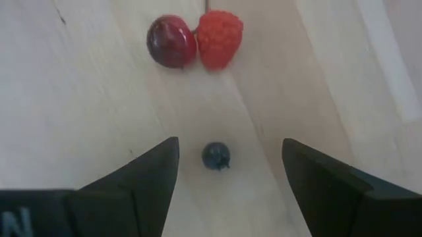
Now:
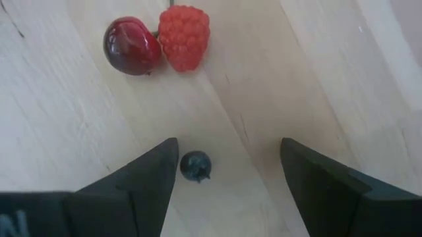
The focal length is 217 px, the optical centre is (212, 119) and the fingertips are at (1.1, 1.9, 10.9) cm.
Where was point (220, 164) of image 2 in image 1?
[237, 156]
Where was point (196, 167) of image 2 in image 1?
[218, 156]
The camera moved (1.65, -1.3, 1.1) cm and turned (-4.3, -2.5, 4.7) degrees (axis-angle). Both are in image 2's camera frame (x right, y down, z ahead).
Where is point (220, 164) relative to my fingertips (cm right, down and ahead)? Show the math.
In image 1: (237, 156)
Lens distortion: small
With the camera's turn undone = (237, 156) rotated by (4.3, 2.5, -4.7) degrees = (249, 137)
Parallax in x = 249 - 220 = 29 px
Pixels from centre = 249 - 212 = 37 px
Depth = (focal length * move right - pixels from centre * move ahead) / parallax = (217 * 1.65 - 37 * 1.1) / 29 = (358.05 - 40.7) / 29 = 317.35 / 29 = 10.9 cm
Right of the camera = (x - centre x) * depth / focal length = (220 - 212) * 10.9 / 217 = 0.4 cm
Down from the camera = (y - centre y) * depth / focal length = (164 - 119) * 10.9 / 217 = 2.3 cm
Offset = (right, down, depth) - fingertips = (0.4, 2.3, 10.9) - (1.1, 1.9, 10.9) = (-0.7, 0.4, 0.0) cm
Is that point where the fingertips would close? yes
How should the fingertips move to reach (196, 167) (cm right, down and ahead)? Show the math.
In image 1: (218, 156)
Lens distortion: small
With the camera's turn undone = (218, 156) rotated by (4.3, 2.5, -4.7) degrees = (230, 139)
Parallax in x = 230 - 196 = 34 px
Pixels from centre = 230 - 212 = 18 px
Depth = (focal length * move right - pixels from centre * move ahead) / parallax = (217 * 1.65 - 18 * 1.1) / 34 = (358.05 - 19.8) / 34 = 338.25 / 34 = 9.9 cm
Right of the camera = (x - centre x) * depth / focal length = (196 - 212) * 9.9 / 217 = -0.7 cm
Down from the camera = (y - centre y) * depth / focal length = (167 - 119) * 9.9 / 217 = 2.2 cm
Offset = (right, down, depth) - fingertips = (-0.7, 2.2, 9.9) - (1.1, 1.9, 10.9) = (-1.8, 0.3, -1.0) cm
Is that point where the fingertips would close? yes
